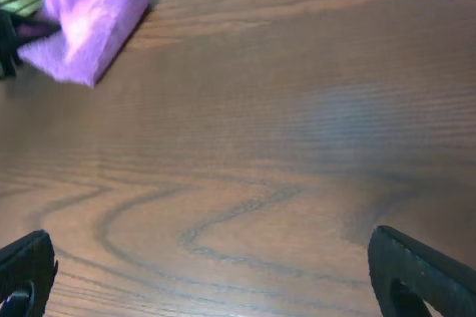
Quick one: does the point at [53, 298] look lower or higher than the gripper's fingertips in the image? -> lower
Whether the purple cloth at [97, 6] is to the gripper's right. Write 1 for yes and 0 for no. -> 0
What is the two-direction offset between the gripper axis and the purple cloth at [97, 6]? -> 14.0cm left and 4.9cm up
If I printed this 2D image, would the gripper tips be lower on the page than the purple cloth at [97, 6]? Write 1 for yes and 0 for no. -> 1
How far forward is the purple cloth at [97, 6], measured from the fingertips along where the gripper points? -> 37.4cm
